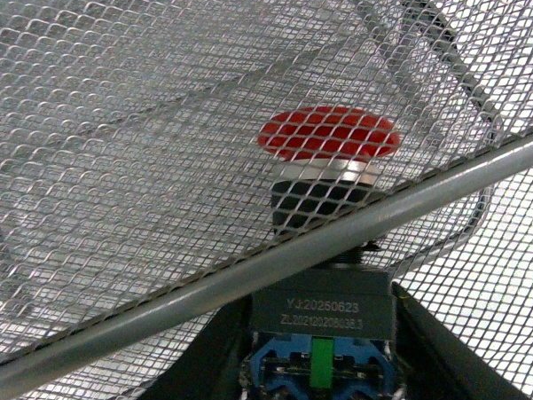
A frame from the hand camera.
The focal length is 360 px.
Prompt: Identify whether the end effector should move up or down in the wrist image to point at the button @ 328,134.
Response: Up

